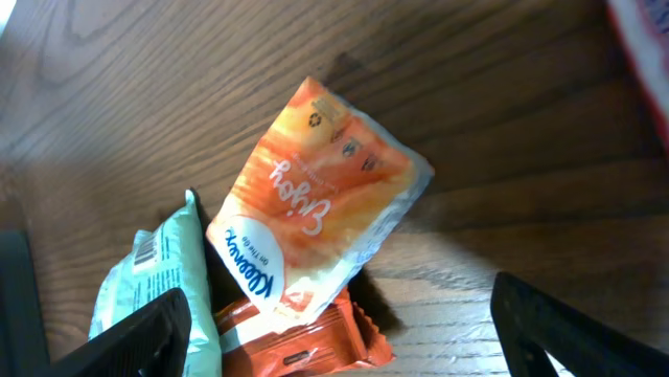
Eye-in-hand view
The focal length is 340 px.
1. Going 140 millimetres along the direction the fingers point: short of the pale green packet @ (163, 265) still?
Nope
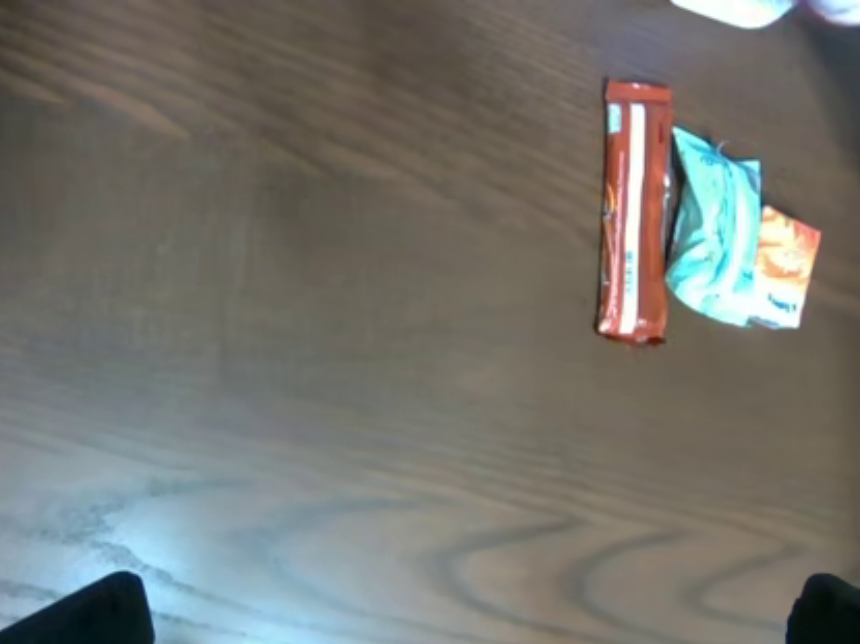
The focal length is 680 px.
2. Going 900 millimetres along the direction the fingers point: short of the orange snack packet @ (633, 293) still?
Nope
